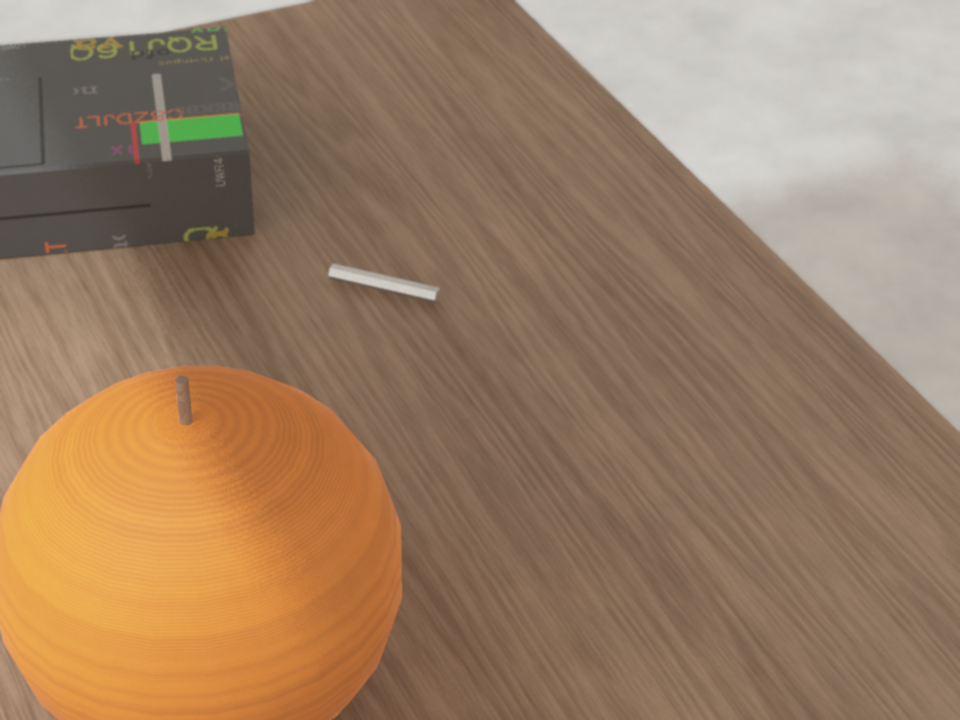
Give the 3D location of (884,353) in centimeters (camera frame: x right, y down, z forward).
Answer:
(20.0, -0.3, 98.9)

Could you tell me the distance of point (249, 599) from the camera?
0.365 metres

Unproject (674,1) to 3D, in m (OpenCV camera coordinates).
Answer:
(0.124, -0.229, 1.276)

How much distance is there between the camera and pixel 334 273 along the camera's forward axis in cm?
54.3

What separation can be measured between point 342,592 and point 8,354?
0.177m

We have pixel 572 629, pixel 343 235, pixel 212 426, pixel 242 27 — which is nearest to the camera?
pixel 212 426

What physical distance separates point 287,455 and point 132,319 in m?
0.164

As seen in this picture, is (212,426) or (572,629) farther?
(572,629)

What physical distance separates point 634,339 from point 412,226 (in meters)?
0.079

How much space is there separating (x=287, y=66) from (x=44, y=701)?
0.975 ft

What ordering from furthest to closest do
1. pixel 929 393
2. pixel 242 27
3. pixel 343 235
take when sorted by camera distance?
pixel 929 393, pixel 242 27, pixel 343 235

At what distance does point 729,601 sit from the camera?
45.0 cm

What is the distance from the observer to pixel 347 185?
1.912ft

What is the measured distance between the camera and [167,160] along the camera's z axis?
1.775 feet

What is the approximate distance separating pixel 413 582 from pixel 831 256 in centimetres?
64.2

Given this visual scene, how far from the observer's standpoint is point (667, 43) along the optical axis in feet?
4.043

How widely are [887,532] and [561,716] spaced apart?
98 mm

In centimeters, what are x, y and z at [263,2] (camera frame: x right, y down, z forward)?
(-13.7, -22.7, 126.7)

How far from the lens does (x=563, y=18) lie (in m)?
1.256

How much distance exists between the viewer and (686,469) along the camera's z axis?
19.12 inches

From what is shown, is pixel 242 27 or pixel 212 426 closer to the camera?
pixel 212 426

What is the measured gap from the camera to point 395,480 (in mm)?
481
